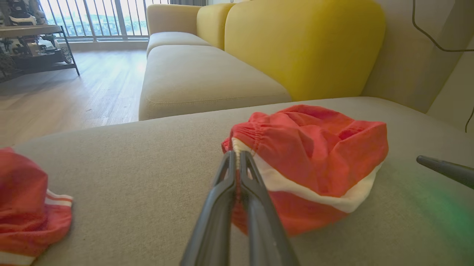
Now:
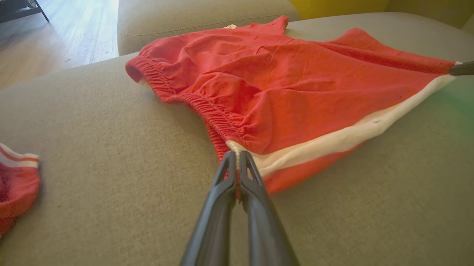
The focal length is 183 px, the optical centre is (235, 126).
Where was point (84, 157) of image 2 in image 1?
[108, 202]
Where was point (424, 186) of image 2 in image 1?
[372, 247]
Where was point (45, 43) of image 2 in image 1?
[71, 93]
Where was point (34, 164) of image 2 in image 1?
[69, 204]
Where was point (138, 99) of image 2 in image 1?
[155, 159]
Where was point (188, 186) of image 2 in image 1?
[185, 232]
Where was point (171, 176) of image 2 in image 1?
[173, 223]
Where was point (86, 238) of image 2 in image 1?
out of view
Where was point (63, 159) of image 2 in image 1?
[92, 202]
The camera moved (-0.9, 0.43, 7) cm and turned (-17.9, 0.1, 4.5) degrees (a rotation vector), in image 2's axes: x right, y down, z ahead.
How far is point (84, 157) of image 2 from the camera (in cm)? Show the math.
Same point in image 1: (108, 202)
Lens distortion: small
Without the rotation = (108, 202) rotated by (17.9, -0.1, -4.5) degrees = (122, 150)
Parallax in x = 122 - 84 = 38 px
Pixels from centre = 122 - 235 = -113 px
Depth = (focal length * move right - pixels from centre * move ahead) / parallax = (183 * (-0.9) - (-113) * 7) / 38 = (-164.7 - (-791)) / 38 = 626.3 / 38 = 16.5 cm
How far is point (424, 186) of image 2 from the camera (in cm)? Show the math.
Same point in image 1: (372, 247)
Lens distortion: too large to triangulate
Depth by eye ≈ 15.2 cm
